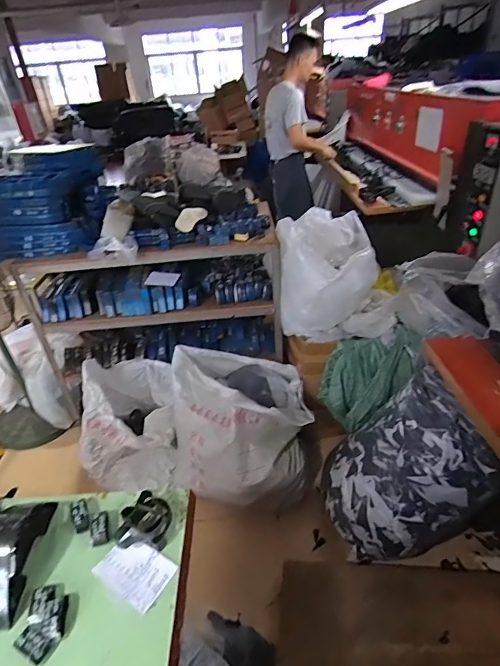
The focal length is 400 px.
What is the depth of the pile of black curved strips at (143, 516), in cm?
89.3
